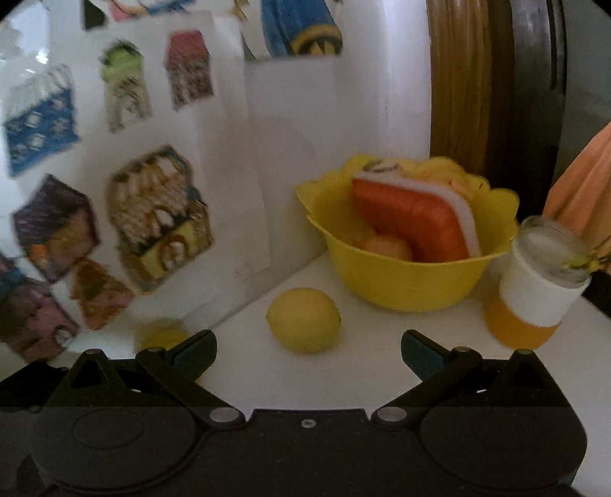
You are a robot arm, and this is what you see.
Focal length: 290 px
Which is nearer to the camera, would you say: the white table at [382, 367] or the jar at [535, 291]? The jar is in front.
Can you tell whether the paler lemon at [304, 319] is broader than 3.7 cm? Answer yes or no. Yes.
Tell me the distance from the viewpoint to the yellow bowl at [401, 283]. Its depth is about 21.3 cm.
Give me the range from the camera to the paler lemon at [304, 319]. Somewhere near 22.5 cm.
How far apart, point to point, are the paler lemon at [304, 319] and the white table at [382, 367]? ~8.0 cm
